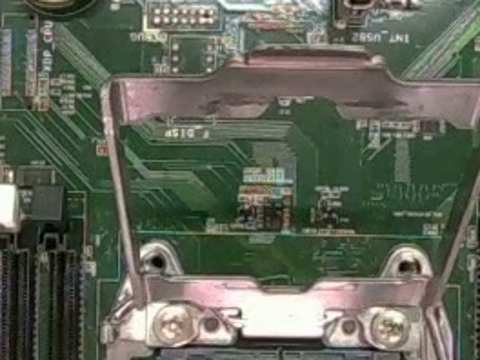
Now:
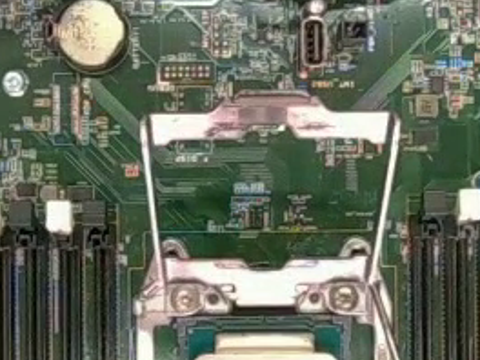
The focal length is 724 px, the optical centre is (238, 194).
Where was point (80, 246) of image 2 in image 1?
[31, 248]
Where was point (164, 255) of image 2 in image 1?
[144, 263]
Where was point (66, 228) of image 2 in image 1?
[9, 222]
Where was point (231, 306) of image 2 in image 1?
[236, 335]
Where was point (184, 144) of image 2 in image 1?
[178, 114]
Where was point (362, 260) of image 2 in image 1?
[418, 278]
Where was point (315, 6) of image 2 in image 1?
out of view
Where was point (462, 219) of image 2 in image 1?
out of view
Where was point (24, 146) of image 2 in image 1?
out of view
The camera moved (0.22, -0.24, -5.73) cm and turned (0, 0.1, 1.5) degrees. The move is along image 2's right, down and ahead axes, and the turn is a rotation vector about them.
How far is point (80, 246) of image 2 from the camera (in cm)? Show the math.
Match in image 1: (31, 248)
Lens distortion: small
With the camera's turn undone = (31, 248) rotated by (0, -0.1, -1.5) degrees = (31, 253)
Shift in x = 31 − 80 = -49 px
Pixels from centre = 31 − 238 = -207 px
Depth = (focal length × move right − pixels from centre × move ahead) ÷ shift = (724 × 0.22 − (-207) × (-5.73)) ÷ (-49) = (159.28 − 1186.11) ÷ (-49) = -1026.83 ÷ (-49) = 21.0 cm
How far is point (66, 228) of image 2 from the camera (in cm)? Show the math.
Match in image 1: (9, 222)
Lens distortion: small
With the camera's turn undone = (9, 222) rotated by (0, -0.1, -1.5) degrees = (8, 228)
Shift in x = 8 − 66 = -58 px
Pixels from centre = 8 − 238 = -230 px
Depth = (focal length × move right − pixels from centre × move ahead) ÷ shift = (724 × 0.22 − (-230) × (-5.73)) ÷ (-58) = (159.28 − 1317.9) ÷ (-58) = -1158.62 ÷ (-58) = 20.0 cm
